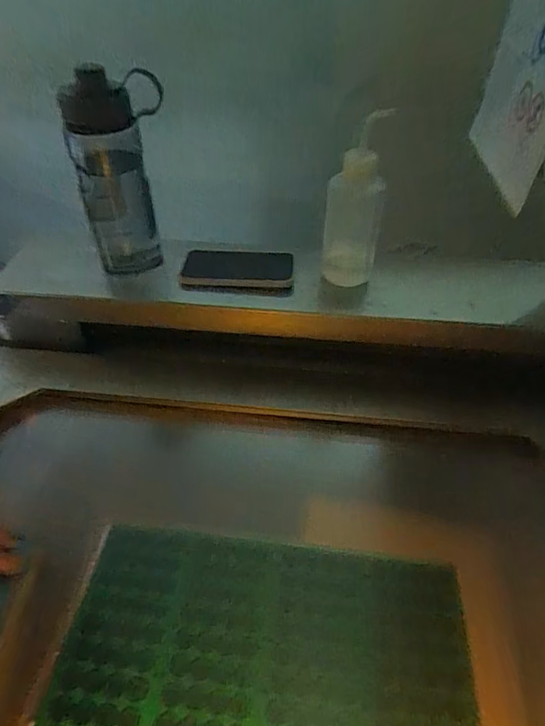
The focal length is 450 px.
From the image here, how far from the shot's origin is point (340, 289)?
2.072 feet

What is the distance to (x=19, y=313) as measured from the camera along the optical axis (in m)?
0.632

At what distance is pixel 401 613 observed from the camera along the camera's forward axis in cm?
44.5

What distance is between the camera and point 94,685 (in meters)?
0.401

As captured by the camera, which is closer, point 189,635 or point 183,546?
point 189,635

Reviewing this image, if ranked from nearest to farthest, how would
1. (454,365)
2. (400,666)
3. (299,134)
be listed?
(400,666) < (299,134) < (454,365)

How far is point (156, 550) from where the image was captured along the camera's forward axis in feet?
1.568

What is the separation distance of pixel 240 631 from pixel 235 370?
368 mm

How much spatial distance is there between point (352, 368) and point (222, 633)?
390 mm

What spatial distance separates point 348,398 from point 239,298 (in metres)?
0.222

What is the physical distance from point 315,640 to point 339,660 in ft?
0.087

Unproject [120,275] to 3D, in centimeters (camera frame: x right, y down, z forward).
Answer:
(-21.7, -12.5, 64.5)

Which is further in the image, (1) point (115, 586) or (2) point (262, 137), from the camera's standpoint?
(2) point (262, 137)

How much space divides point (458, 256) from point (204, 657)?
1.970 feet

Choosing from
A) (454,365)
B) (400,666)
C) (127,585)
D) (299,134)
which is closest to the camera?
(400,666)

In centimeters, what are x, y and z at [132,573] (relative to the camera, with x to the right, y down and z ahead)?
(-14.3, 21.5, 46.2)

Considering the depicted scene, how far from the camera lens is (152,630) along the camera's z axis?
1.425ft

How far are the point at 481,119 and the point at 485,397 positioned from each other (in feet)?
1.220

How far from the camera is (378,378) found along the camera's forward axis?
2.223ft

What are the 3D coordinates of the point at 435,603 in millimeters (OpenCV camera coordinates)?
(161, 238, 448)

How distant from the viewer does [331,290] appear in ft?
2.081

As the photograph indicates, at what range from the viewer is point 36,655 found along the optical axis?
40.7 centimetres

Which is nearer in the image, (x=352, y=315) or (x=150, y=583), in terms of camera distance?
(x=150, y=583)
